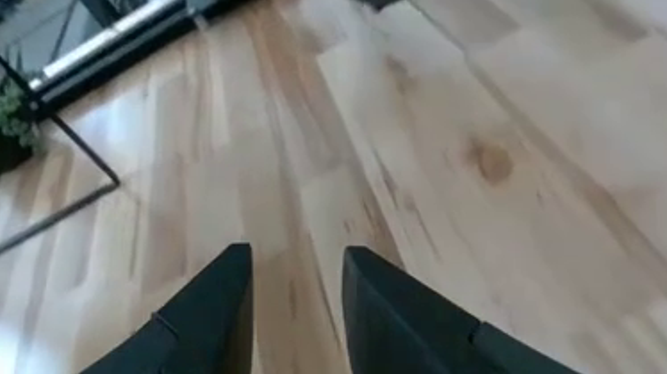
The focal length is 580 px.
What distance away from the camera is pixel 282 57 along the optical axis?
0.52 m

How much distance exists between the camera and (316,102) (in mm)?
451

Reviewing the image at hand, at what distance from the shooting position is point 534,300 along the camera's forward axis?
26.8 centimetres

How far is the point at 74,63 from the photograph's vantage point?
2.398ft

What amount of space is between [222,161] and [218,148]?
19mm

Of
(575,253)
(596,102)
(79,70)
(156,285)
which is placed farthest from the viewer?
(79,70)

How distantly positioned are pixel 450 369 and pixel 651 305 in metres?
0.21

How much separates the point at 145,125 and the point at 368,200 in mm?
299

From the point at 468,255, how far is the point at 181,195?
0.24 meters

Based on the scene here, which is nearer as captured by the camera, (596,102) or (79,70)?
(596,102)

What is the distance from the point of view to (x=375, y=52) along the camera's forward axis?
0.46 metres

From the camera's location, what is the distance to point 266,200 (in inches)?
15.54

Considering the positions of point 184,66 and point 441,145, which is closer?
point 441,145

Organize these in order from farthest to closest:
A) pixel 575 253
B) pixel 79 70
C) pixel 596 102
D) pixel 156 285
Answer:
pixel 79 70 > pixel 156 285 > pixel 596 102 > pixel 575 253

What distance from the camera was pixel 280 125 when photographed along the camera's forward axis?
0.45 metres

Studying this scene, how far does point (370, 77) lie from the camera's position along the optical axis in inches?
17.43

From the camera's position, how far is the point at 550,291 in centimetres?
26.9

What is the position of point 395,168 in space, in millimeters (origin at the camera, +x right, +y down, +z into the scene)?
(36, -12, 363)

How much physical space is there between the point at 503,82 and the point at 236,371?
1.100 feet

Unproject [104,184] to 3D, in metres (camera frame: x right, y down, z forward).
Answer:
(-0.210, -0.003, 0.508)

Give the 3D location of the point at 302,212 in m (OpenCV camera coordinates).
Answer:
(-0.021, 0.016, 0.371)

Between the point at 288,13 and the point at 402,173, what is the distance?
0.30 m

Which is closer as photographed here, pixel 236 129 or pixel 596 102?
pixel 596 102
